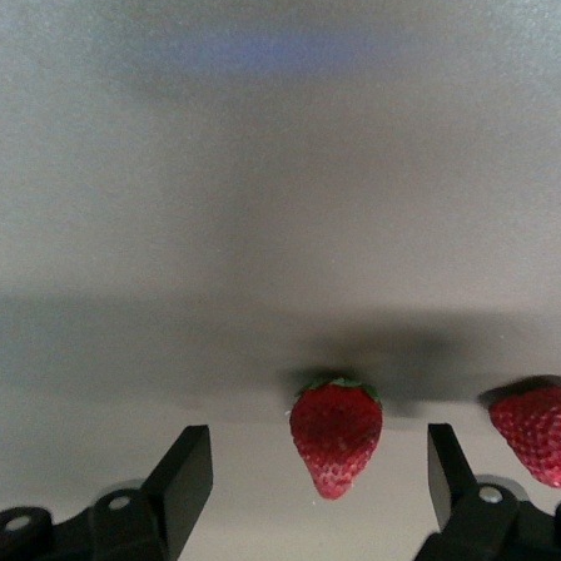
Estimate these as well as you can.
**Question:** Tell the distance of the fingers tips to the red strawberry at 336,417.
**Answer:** 16 mm.

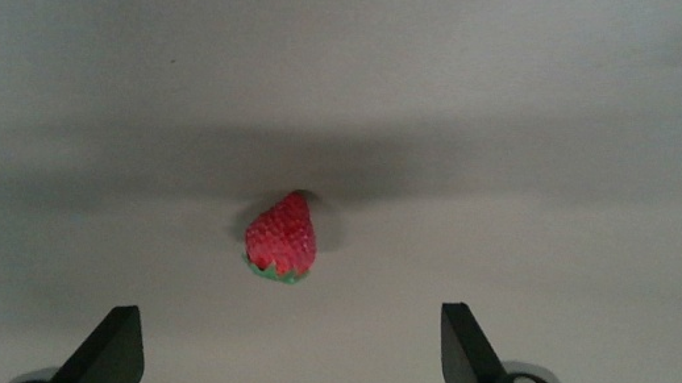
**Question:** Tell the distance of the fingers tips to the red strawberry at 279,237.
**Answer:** 52 mm.

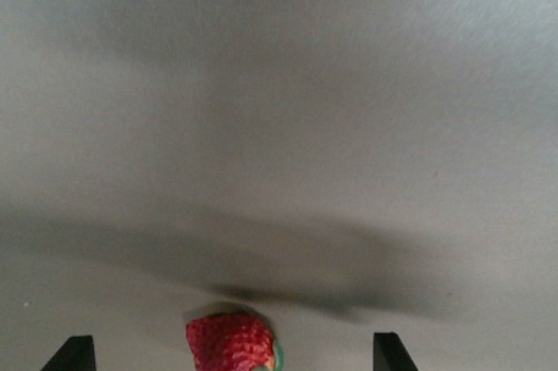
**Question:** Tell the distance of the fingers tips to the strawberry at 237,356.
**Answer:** 5 mm.

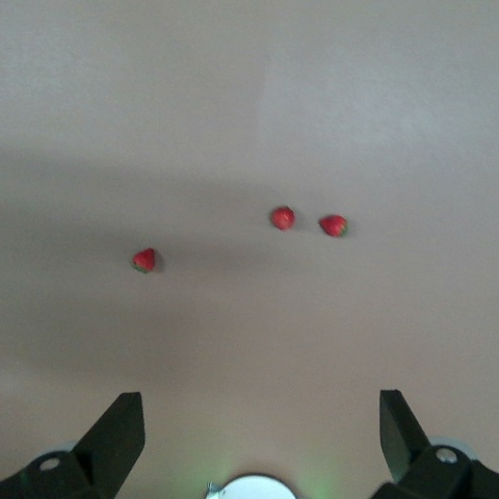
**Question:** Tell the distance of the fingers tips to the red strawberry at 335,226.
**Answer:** 413 mm.

